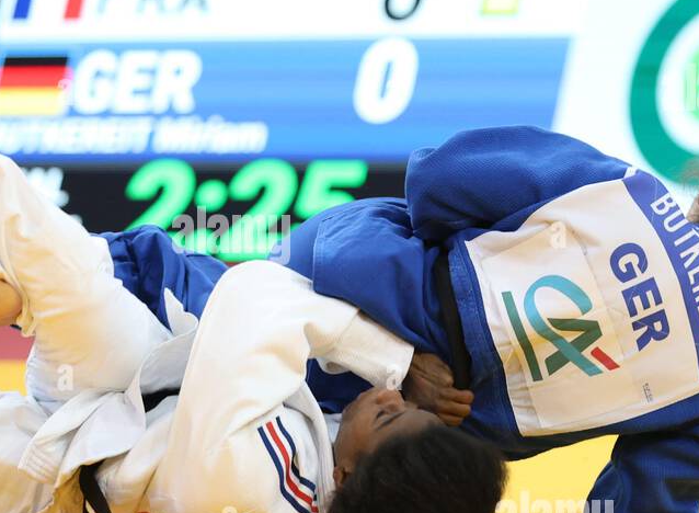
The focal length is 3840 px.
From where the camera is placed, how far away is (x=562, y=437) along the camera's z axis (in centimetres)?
683

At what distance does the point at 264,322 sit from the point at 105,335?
532mm

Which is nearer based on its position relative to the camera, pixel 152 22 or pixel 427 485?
pixel 427 485

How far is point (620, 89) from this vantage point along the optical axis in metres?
16.9

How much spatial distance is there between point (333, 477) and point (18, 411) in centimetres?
66

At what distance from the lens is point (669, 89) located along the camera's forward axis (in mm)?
16635

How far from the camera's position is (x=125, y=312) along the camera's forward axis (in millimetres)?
6857

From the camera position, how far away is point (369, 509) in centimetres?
626

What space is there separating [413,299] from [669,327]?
446mm

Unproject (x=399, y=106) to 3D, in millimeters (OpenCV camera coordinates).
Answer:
(225, -677, 17381)

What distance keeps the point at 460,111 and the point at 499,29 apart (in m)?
0.41

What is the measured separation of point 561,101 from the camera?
17.0 metres

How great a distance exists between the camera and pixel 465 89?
56.5 ft

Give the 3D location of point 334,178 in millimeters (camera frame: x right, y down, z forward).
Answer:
(-67, -356, 17432)

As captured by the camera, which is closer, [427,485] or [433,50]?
[427,485]

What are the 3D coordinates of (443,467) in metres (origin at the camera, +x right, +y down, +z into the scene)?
(0.15, 0.33, 6.04)

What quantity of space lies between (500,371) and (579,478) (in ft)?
6.48

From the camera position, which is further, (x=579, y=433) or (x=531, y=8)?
(x=531, y=8)

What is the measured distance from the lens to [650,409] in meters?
6.71

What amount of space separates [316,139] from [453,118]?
0.70m

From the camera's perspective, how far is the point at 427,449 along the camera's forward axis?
6.03 m

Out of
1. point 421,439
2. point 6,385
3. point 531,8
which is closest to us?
point 421,439

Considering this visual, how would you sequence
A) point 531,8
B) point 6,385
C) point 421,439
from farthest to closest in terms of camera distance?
1. point 531,8
2. point 6,385
3. point 421,439
